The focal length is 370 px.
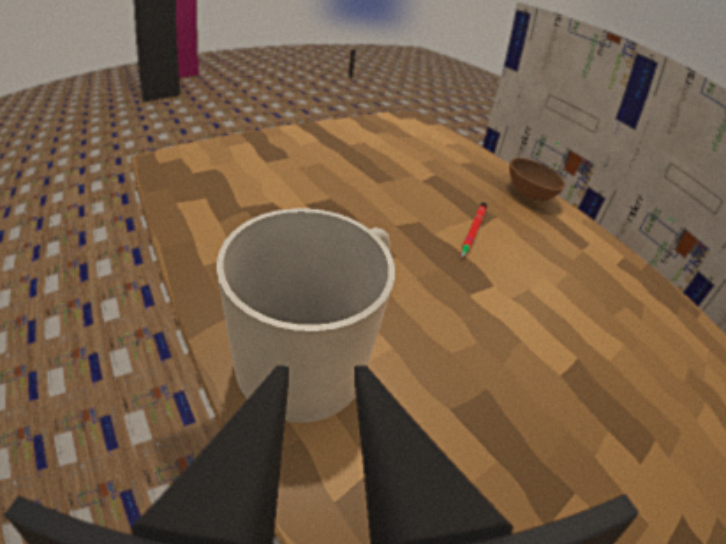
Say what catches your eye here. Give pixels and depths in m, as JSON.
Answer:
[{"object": "mug", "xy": [307, 289], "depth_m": 0.255}, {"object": "bowl", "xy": [536, 175], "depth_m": 0.499}, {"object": "pen", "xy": [467, 245], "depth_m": 0.359}]

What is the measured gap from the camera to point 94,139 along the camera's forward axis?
1724mm

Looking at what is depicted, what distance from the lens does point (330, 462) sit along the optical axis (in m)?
0.200

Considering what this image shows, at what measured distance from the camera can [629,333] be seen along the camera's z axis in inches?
12.21

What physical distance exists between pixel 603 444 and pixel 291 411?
228mm

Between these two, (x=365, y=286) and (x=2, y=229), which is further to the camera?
(x=2, y=229)

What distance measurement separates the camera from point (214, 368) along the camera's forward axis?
0.230m

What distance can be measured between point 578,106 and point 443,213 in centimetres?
53.3

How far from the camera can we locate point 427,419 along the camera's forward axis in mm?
230

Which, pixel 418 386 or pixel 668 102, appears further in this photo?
pixel 668 102

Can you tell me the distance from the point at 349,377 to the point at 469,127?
2.707 meters

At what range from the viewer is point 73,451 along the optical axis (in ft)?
2.064

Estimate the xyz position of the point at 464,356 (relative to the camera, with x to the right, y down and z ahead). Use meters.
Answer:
(0.077, 0.064, 0.271)

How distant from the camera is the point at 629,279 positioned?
37.7cm

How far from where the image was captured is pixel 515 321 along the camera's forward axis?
30.5 cm

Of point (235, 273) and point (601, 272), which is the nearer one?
point (235, 273)

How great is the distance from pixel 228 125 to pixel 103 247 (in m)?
1.195

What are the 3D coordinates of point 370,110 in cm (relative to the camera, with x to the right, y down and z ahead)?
(7.5, -114.8, 249.3)
